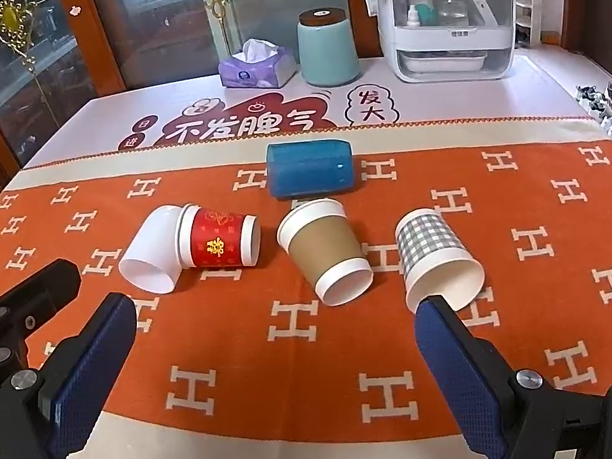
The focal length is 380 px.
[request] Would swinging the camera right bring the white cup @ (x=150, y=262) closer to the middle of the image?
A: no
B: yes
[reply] A: no
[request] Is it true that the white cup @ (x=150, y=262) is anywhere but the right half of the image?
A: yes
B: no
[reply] A: yes
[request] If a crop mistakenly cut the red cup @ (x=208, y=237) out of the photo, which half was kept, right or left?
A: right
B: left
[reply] A: right
